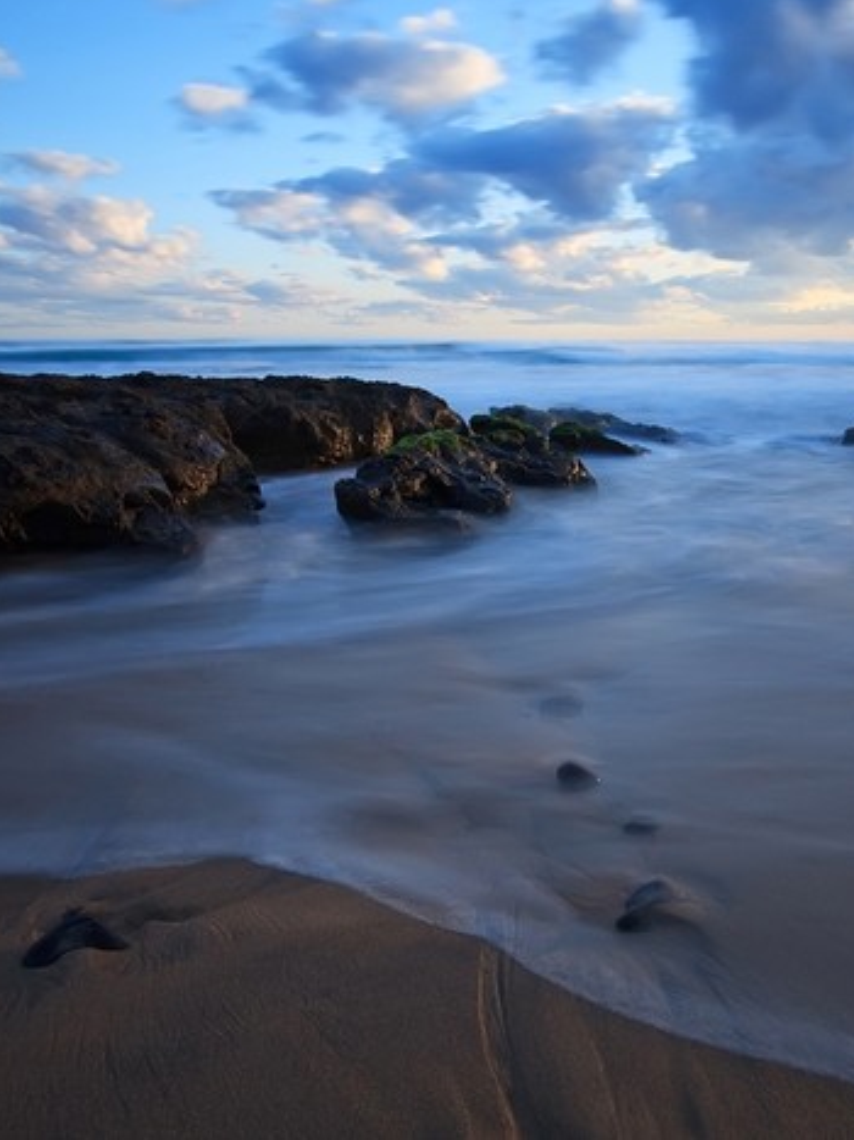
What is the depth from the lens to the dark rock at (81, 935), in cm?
199.3
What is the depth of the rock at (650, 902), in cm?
217.8
